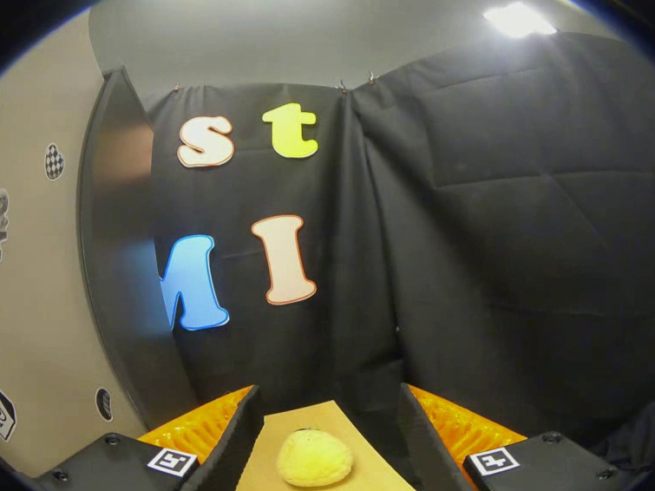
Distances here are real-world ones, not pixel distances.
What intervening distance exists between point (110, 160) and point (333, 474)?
2.520ft

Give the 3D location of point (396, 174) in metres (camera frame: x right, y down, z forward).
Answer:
(0.215, -0.255, 0.825)

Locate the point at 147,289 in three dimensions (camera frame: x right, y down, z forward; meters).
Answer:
(-0.344, 0.084, 0.440)

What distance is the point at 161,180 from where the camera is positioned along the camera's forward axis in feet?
2.33

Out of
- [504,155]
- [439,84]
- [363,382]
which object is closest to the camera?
[504,155]

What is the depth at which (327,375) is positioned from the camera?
0.84 metres

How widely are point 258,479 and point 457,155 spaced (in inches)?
41.14

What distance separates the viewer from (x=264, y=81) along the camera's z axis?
2.968ft

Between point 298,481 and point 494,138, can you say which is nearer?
point 298,481

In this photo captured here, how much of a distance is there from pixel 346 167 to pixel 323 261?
370 mm

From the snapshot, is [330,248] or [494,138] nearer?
[494,138]

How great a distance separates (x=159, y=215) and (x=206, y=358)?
0.50 metres

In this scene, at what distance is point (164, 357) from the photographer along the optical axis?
17.08 inches

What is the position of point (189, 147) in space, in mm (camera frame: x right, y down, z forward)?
(-432, -364, 754)

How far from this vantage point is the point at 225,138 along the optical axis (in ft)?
2.67

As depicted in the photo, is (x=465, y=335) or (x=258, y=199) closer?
(x=465, y=335)

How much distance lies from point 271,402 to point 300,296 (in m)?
0.42

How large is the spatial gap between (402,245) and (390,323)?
28.5 centimetres

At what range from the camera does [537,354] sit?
0.49 metres

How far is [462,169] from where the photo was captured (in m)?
0.65

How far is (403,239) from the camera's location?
78.9 cm

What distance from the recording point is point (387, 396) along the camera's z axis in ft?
2.77

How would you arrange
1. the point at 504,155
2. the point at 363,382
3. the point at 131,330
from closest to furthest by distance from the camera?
the point at 131,330 < the point at 504,155 < the point at 363,382
